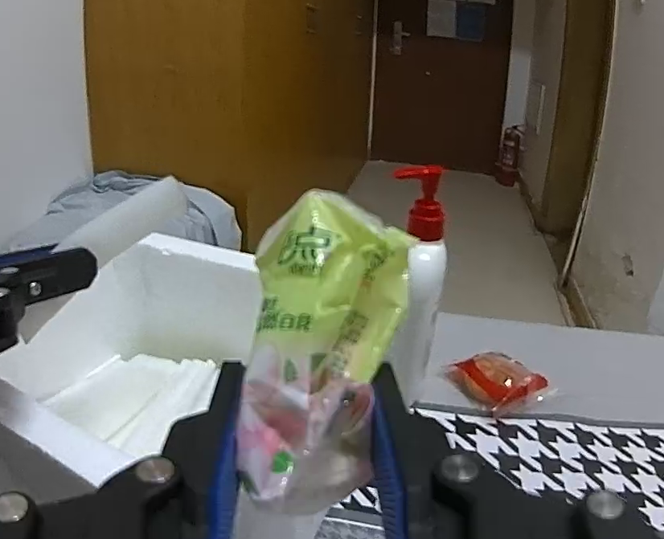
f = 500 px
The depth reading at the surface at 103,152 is 1.5 metres.
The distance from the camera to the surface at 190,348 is 0.3 metres.
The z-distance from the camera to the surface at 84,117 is 1.5 metres.
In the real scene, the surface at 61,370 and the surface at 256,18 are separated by 1.3 metres, point to point.
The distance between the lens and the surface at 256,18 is 1.3 metres.
